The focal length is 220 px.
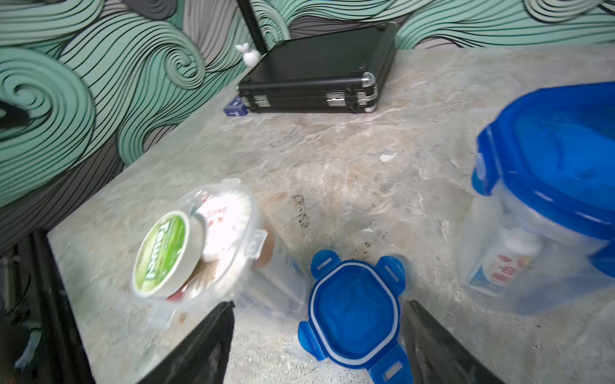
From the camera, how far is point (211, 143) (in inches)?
19.27

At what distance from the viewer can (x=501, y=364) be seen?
16.8cm

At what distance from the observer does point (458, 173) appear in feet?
0.91

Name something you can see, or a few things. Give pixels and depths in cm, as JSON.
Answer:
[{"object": "loose blue lid", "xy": [354, 308], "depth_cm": 21.3}, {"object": "green-labelled Towel packet", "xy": [163, 252], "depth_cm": 12.4}, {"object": "round white packet", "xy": [225, 216], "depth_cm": 13.5}]

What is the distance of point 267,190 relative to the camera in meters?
0.35

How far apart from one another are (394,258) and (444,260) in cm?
4.9

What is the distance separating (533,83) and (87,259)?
77.2 centimetres

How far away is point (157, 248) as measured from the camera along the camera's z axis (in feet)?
0.42

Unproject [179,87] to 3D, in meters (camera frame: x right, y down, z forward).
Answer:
(-0.386, -0.275, 0.619)

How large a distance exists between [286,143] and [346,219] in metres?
0.20

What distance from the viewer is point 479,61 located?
0.40 metres

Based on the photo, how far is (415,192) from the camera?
0.28m

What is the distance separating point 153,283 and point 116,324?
25.8cm

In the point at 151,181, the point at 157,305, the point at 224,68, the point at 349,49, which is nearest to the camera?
the point at 157,305

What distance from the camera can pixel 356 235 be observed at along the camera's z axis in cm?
26.3

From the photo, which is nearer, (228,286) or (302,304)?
(228,286)

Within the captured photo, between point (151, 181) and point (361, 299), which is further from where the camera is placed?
point (151, 181)

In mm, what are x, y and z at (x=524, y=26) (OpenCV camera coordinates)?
(378, -274, 385)
